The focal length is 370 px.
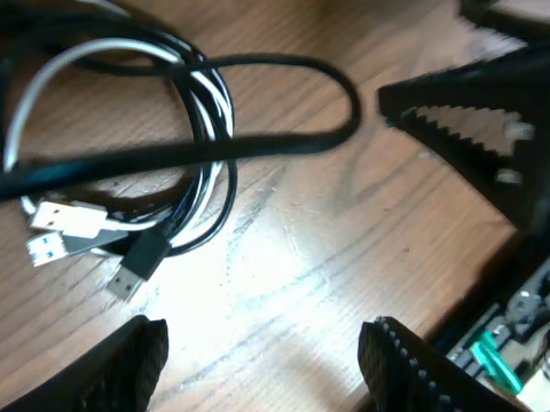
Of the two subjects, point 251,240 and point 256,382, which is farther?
point 256,382

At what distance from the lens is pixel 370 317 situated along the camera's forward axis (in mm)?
273

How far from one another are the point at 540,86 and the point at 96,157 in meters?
0.17

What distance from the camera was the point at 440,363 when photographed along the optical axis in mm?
70

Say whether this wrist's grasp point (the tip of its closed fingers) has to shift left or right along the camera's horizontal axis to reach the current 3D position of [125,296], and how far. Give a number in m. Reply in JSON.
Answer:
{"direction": "left", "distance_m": 0.070}

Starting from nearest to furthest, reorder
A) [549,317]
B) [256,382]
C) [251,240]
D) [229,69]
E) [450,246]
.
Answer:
1. [229,69]
2. [251,240]
3. [256,382]
4. [450,246]
5. [549,317]

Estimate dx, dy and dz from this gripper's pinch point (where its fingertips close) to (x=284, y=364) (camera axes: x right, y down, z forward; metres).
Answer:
(0.010, 0.073, 0.154)

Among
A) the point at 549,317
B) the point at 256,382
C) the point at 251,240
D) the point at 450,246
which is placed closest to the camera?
the point at 251,240

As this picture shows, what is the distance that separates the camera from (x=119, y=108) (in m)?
0.17

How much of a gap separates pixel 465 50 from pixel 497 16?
0.06 metres

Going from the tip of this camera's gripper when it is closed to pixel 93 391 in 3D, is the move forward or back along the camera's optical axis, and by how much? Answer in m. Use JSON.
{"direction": "back", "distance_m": 0.028}

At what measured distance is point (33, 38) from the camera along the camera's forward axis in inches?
5.70

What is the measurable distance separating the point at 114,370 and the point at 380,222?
0.21 m

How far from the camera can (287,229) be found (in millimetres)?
223

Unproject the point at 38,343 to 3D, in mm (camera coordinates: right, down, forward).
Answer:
(-116, 67, 177)

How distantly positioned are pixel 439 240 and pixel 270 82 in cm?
18.0

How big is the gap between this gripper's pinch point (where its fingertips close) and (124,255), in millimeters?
98

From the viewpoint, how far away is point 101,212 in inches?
6.15

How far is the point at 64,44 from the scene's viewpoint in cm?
15.1

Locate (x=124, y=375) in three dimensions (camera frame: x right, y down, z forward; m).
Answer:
(-0.034, 0.038, 0.081)

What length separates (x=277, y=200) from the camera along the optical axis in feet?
0.71

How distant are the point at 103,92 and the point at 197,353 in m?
0.15

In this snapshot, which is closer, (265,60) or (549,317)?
(265,60)

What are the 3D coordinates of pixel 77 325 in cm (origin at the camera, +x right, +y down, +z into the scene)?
(-9.9, 6.0, 18.3)

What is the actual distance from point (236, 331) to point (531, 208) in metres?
0.17

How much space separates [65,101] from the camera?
158mm

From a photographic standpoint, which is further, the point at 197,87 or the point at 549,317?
the point at 549,317
